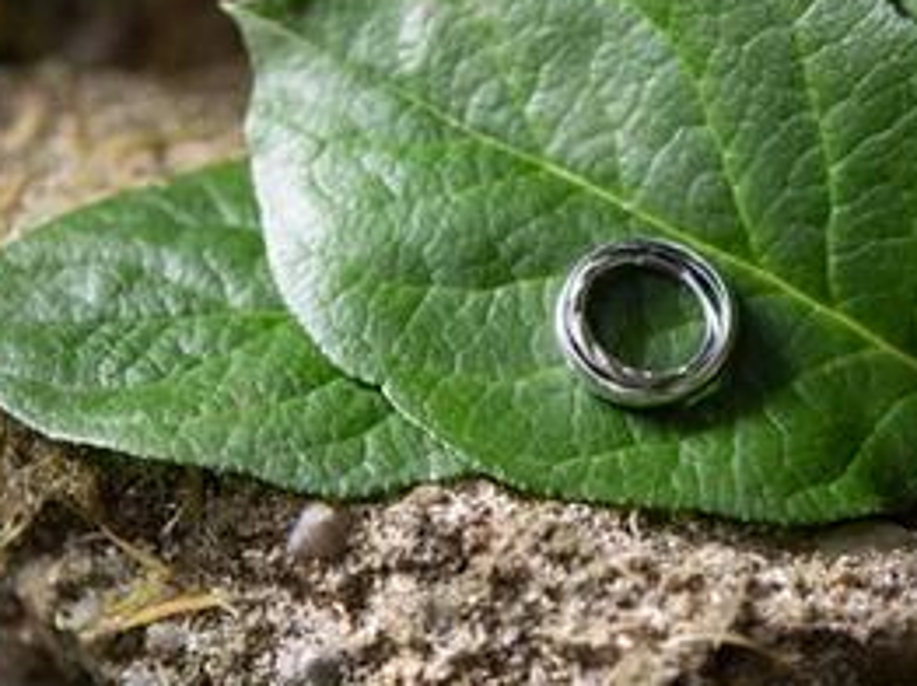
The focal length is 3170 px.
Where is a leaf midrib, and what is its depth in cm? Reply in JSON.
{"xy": [621, 204], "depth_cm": 39.3}
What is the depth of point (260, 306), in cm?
40.1
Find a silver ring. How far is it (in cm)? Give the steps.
Location: (635, 376)
Opposite edges: (558, 313), (736, 334)
Size in the image = sqrt((736 - 558)^2 + (334 - 313)^2) = 179 px
Physical size: about 2.2 cm
Depth = focal length * physical size / size in the image = 3170 * 2.2 / 179 = 39.0 cm
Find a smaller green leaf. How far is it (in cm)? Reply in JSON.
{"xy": [169, 348], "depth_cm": 39.8}
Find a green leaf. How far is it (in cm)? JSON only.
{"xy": [659, 134], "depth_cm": 39.3}
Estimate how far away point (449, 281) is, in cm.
39.3
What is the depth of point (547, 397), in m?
0.388
